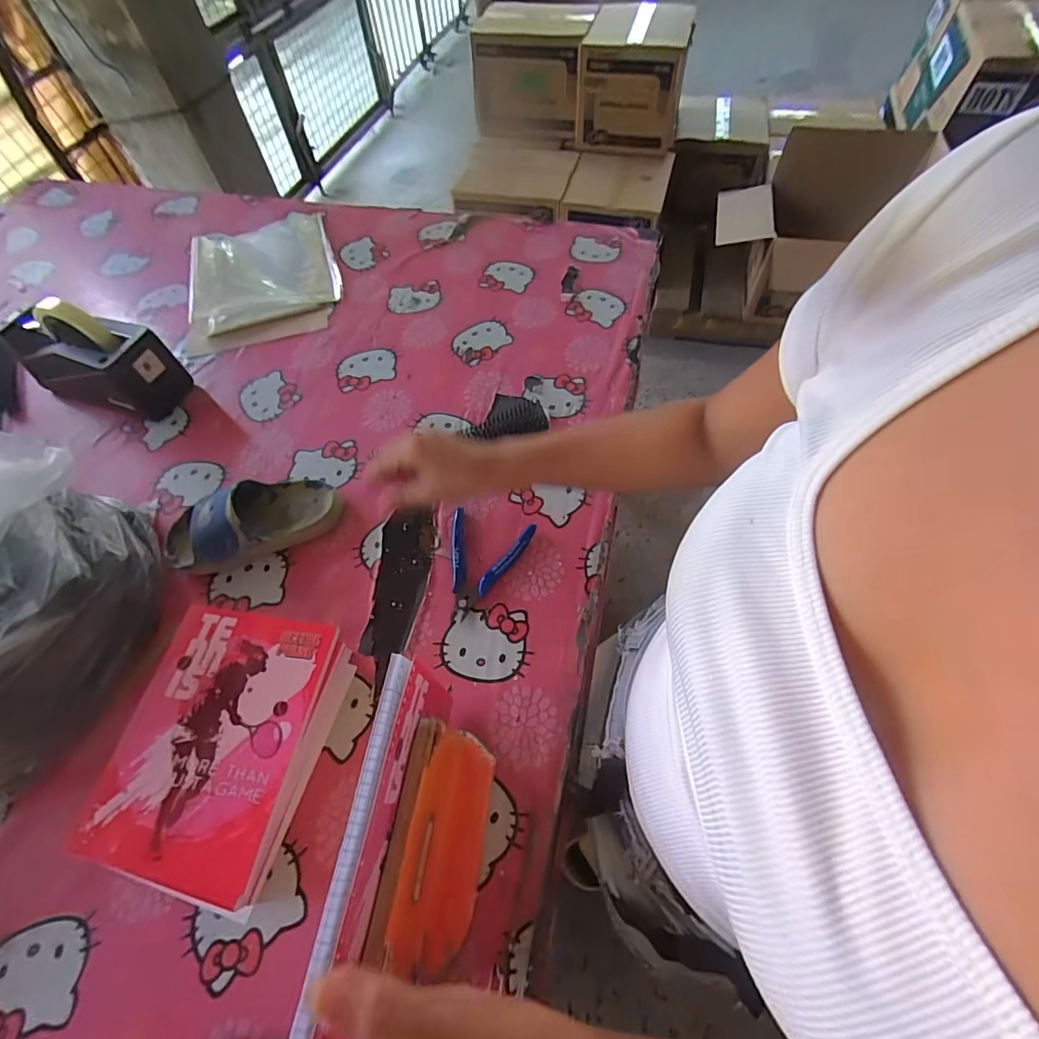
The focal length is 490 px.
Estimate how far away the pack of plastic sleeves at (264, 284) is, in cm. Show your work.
Opposite edges: (188, 301), (339, 267)
Physical size parallel to the image plane ≈ 24.0 cm
Size in the image = √((339 - 188)² + (301 - 267)²) = 155 px
Depth = focal length × physical size / size in the image = 490 × 24.0 / 155 = 75.9 cm
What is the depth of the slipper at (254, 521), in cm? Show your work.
Opposite edges: (167, 556), (338, 491)
Physical size parallel to the image plane ≈ 19.3 cm
Size in the image = √((338 - 167)² + (556 - 491)²) = 183 px
Depth = focal length × physical size / size in the image = 490 × 19.3 / 183 = 51.7 cm
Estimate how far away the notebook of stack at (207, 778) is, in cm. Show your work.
Opposite edges: (276, 616), (161, 890)
Physical size parallel to the image plane ≈ 24.7 cm
Size in the image = √((276 - 161)² + (890 - 616)²) = 297 px
Depth = focal length × physical size / size in the image = 490 × 24.7 / 297 = 40.8 cm
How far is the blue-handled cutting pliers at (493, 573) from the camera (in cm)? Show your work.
Opposite edges: (460, 507), (460, 616)
Physical size parallel to the image plane ≈ 10.9 cm
Size in the image = 616 - 507 = 109 px
Depth = focal length × physical size / size in the image = 490 × 10.9 / 109 = 49.0 cm
